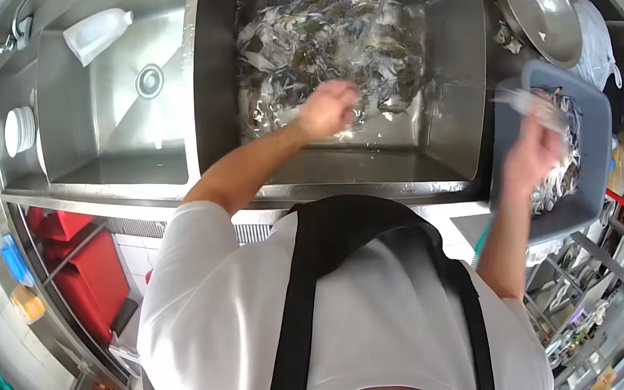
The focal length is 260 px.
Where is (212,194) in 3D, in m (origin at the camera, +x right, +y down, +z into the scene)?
(-0.154, 0.001, 0.374)

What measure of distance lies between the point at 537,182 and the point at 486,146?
0.807 feet

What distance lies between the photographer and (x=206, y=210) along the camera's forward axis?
0.317m

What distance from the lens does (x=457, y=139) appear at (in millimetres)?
585

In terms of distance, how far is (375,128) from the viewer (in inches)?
30.31

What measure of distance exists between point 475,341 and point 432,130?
676 mm

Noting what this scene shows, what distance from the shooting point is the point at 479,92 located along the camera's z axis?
457mm

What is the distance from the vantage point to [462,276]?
0.239m

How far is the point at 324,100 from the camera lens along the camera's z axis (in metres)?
0.462

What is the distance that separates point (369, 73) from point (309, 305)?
0.665m

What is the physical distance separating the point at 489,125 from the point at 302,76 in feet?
1.693

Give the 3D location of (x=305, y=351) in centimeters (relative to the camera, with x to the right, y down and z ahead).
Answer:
(-0.6, 11.1, 15.7)

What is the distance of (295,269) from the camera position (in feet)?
0.736

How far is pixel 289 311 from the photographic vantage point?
0.186 metres

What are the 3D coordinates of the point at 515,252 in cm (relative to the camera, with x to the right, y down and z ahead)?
(30.5, 9.5, 29.0)

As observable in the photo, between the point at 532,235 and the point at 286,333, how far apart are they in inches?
26.49

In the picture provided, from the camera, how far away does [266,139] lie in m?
0.426

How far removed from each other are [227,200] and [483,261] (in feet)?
1.431
